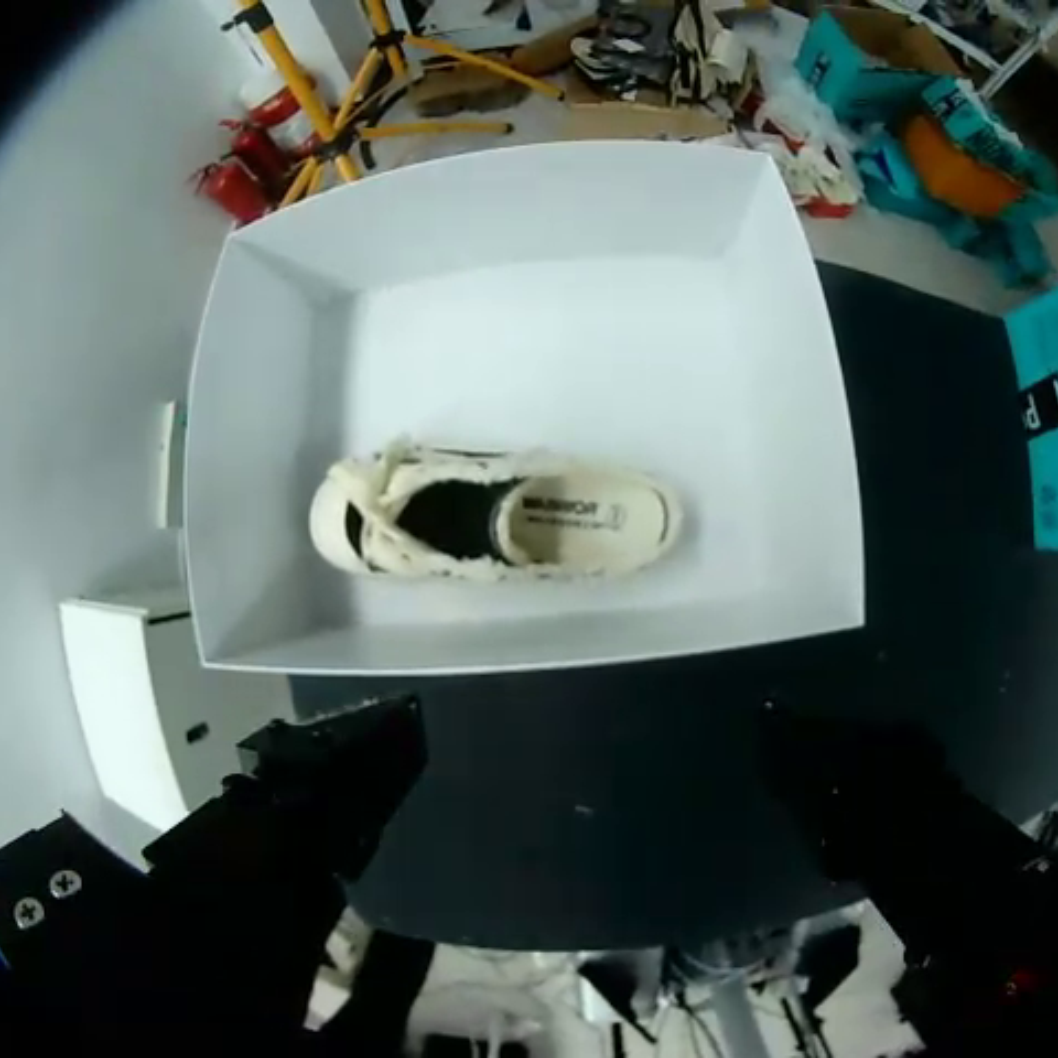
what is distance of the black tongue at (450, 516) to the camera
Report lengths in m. roughly 0.284m
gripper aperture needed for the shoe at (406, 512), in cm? roughly 7.0cm
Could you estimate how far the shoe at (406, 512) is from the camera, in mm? roughly 282mm
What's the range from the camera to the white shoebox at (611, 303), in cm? roughly 33.8cm
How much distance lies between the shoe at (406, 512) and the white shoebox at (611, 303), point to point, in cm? roughly 22.7cm
